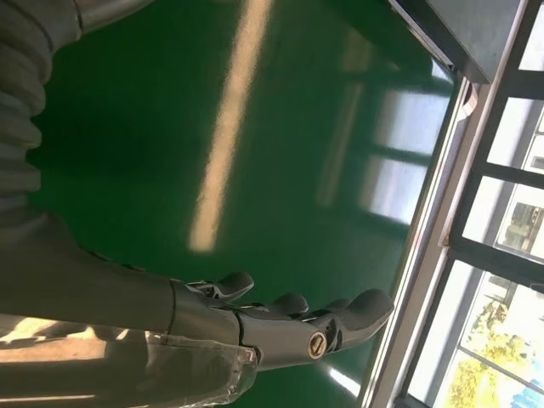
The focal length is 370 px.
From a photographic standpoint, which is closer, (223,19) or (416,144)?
(223,19)

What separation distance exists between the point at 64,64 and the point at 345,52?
0.329 meters

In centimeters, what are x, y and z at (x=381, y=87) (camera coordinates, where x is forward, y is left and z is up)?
(54.4, -16.5, 17.5)

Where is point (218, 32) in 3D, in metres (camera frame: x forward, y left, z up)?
(0.348, 0.050, 0.161)

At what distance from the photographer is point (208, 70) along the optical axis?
0.353m

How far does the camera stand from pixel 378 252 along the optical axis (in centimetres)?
67.0

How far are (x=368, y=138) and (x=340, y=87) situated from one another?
109mm

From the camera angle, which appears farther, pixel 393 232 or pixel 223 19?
pixel 393 232

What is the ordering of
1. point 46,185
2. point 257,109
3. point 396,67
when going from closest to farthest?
point 46,185
point 257,109
point 396,67

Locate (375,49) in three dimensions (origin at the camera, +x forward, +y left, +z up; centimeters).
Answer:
(51.0, -14.6, 21.8)

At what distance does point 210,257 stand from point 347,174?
24.6cm

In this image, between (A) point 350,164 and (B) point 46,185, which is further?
(A) point 350,164

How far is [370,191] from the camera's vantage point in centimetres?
59.8

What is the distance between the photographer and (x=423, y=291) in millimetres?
1990

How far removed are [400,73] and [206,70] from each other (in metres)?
0.352

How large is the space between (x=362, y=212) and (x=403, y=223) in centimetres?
15.1

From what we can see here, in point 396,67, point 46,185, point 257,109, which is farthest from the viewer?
point 396,67

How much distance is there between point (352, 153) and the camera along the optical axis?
53.9cm

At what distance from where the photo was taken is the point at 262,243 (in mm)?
463

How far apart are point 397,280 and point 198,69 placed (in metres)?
0.592

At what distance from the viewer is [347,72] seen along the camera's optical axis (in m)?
0.485

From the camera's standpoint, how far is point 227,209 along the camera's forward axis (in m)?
0.413

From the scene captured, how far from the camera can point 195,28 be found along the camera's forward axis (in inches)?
13.12
